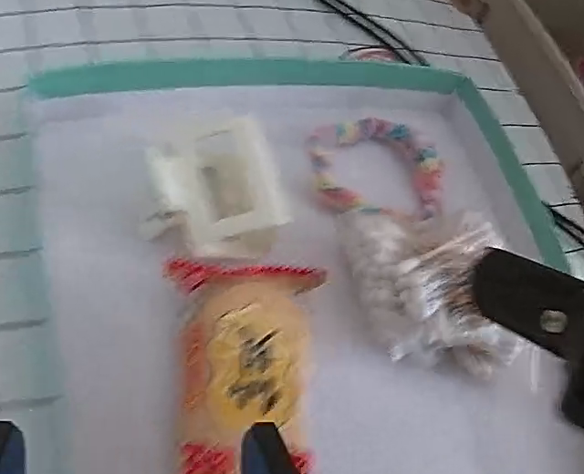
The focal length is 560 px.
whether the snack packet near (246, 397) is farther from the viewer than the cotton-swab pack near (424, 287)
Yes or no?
no
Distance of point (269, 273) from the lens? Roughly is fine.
0.19 m
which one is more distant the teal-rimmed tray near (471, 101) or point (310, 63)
the teal-rimmed tray near (471, 101)
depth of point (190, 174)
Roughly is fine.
0.21 m
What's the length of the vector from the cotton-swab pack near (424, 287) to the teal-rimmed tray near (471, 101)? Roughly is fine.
0.14 m
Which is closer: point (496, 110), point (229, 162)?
point (229, 162)
